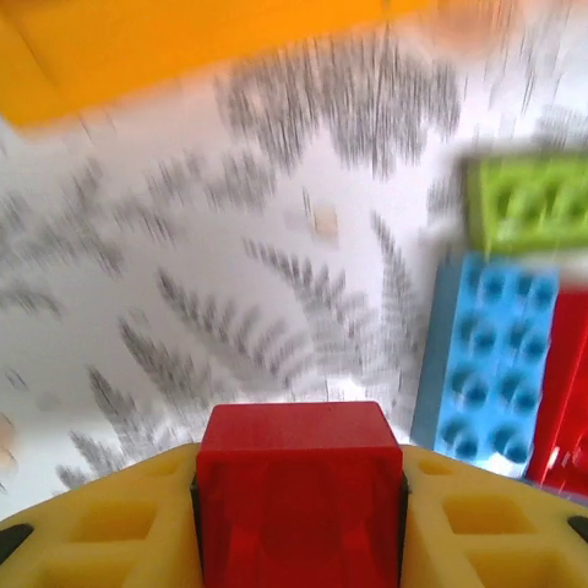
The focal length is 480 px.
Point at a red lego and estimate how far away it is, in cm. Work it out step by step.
Location: (300, 480)
Opposite edges: (199, 494), (401, 494)
Apparent size = 401 - 199 = 202 px
True size ~ 3.0 cm
Depth = focal length * true size / apparent size = 480 * 3.0 / 202 = 7.1 cm
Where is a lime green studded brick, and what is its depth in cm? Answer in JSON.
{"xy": [532, 202], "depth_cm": 15.6}
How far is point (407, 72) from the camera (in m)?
0.160
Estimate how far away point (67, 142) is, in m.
0.150
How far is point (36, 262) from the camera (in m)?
0.150
